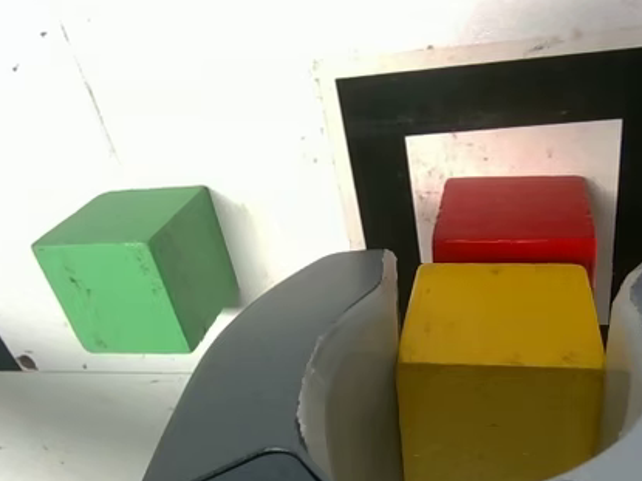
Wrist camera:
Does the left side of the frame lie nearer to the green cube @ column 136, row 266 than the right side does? Yes.
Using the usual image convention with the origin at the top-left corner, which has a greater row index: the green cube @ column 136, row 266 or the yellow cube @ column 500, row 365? The yellow cube.
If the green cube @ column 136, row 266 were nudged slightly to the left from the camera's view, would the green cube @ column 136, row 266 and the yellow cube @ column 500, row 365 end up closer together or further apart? Further apart.
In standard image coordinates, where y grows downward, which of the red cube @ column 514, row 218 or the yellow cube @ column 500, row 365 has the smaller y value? The red cube.
